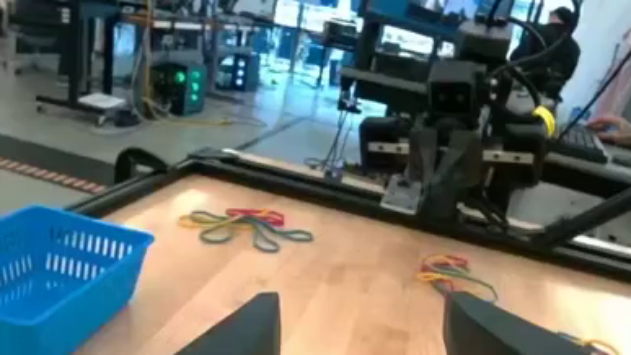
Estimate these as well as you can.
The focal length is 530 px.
1. Depth estimate for the blue basket at pixel (4, 295), please. No need to be exact. Reply in plain English.
The scene depth at the blue basket at pixel (4, 295) is 0.40 metres.
2. What is the lateral distance, with direction, from the gripper tips to the blue basket at pixel (4, 295)? No need to be exact. Reply in plain English.
The lateral shift required before the jaws line up with the blue basket at pixel (4, 295) is 0.25 metres to the left.
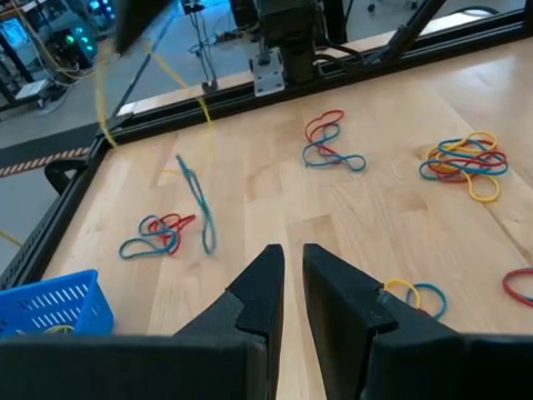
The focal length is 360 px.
3. Depth estimate for the blue basket at pixel (63, 300), please. No need to be exact. Reply in plain English.
The scene depth at the blue basket at pixel (63, 300) is 0.33 metres.
4. What is the lateral distance, with direction, from the gripper tips to the blue basket at pixel (63, 300)? No need to be exact. Reply in plain English.
The lateral shift required before the jaws line up with the blue basket at pixel (63, 300) is 0.20 metres to the left.
